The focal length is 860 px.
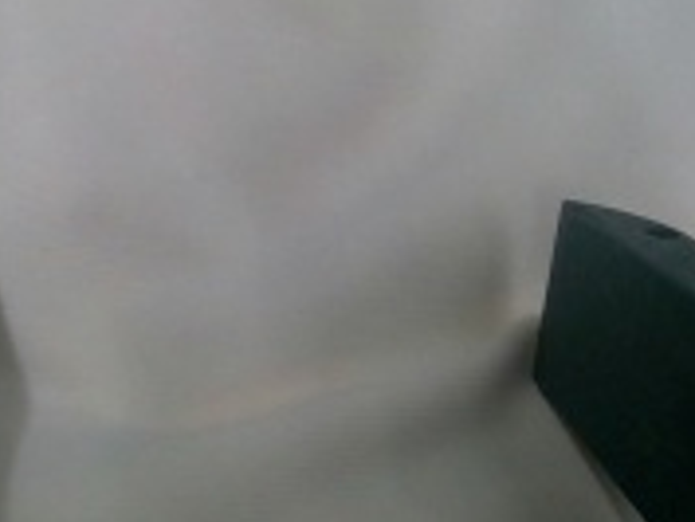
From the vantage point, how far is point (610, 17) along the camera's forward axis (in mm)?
126

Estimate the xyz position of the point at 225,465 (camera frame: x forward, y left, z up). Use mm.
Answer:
(104, 15, -24)

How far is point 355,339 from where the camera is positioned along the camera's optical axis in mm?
110

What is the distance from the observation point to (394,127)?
0.117m

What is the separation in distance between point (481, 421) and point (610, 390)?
0.73 inches

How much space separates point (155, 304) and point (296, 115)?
0.104ft

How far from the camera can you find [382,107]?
11.8 cm

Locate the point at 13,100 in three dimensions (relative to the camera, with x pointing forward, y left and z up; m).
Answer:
(0.117, 0.048, 0.023)

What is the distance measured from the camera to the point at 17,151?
0.115 metres

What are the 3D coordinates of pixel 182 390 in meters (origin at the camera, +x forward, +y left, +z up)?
(0.107, 0.021, -0.016)

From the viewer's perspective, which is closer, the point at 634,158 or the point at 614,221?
the point at 614,221

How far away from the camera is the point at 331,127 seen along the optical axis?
0.116 metres

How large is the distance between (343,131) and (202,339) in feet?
0.110

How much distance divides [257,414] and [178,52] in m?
0.051

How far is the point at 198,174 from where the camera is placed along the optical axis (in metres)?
0.113

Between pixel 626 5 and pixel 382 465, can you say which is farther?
pixel 626 5

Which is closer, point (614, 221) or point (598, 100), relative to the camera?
point (614, 221)

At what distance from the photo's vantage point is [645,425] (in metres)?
0.091

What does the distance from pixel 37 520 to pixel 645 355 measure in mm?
69

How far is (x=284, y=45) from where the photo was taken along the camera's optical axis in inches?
4.66
